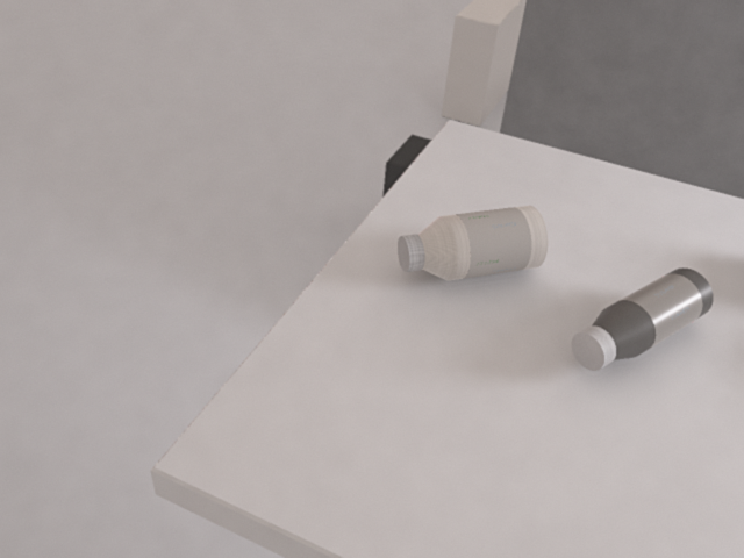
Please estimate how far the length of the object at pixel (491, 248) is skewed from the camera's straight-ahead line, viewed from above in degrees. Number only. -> 70
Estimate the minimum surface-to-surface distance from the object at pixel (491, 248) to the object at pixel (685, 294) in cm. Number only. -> 7.1
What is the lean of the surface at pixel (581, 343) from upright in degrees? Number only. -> 0
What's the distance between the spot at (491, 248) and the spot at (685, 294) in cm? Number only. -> 15.2
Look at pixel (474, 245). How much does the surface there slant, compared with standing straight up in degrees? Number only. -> 37
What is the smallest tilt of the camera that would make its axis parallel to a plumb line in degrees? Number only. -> 50
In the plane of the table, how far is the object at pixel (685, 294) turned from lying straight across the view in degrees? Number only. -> 36
